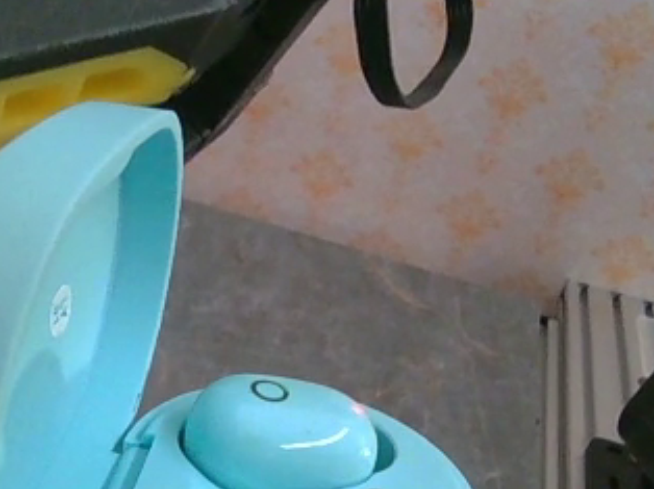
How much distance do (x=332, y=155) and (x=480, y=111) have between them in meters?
0.138

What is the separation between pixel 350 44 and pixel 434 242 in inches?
7.86

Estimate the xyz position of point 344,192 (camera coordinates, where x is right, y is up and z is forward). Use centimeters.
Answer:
(1.5, 4.8, 78.0)

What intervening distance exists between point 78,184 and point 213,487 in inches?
1.45

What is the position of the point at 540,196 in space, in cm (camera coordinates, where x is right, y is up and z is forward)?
(18.6, 4.1, 74.0)

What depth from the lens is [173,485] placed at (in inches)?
3.12

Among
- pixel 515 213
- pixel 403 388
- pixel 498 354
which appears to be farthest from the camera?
pixel 515 213

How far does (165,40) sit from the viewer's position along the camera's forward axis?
0.350 ft

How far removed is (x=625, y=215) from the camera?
28.85 inches

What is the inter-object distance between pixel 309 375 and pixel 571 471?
7.54 inches

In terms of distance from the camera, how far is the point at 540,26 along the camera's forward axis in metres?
0.673

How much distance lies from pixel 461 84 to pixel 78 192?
0.676 m

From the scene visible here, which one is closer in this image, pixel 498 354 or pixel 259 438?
pixel 259 438

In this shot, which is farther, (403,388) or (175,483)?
(403,388)

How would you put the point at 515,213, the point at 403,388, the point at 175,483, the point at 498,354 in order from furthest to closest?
the point at 515,213, the point at 498,354, the point at 403,388, the point at 175,483

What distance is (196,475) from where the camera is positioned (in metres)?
0.081

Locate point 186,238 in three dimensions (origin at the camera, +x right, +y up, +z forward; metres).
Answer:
(-0.122, 0.005, 0.706)

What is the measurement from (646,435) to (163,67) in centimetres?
39.9

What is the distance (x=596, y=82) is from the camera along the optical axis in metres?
0.685

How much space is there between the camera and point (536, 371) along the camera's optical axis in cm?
65.0

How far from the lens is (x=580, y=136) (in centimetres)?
70.9

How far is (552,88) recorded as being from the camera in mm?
694

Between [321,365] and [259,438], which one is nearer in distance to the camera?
[259,438]
